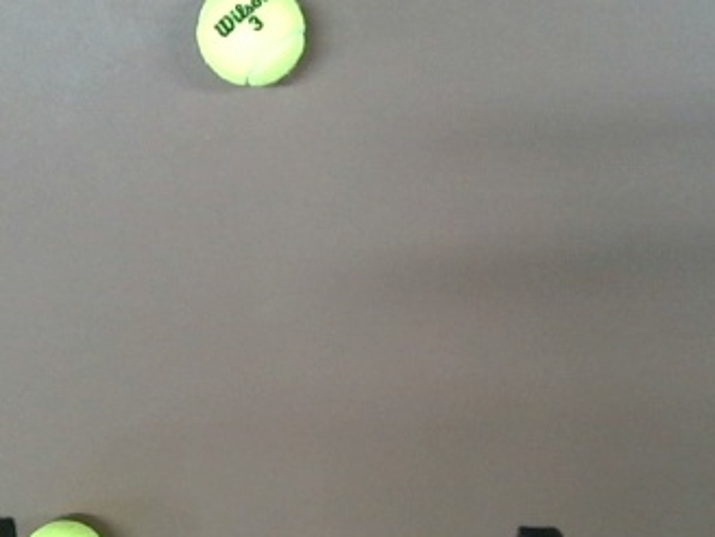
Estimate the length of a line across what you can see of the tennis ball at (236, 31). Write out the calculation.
Actual size: about 6.7 cm
Endpoints: (197, 31), (304, 31)
Size in pixels = 304 - 197 = 107 px
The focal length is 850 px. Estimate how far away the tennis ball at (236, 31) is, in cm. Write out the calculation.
Distance = focal length * actual size / size in pixels = 850 * 6.7 / 107 = 53.2 cm
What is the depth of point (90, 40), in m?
0.579
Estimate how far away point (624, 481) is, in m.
0.654
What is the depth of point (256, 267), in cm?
61.7
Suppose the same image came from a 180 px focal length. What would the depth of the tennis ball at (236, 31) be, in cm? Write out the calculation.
Distance = focal length * actual size / size in pixels = 180 * 6.7 / 107 = 11.3 cm
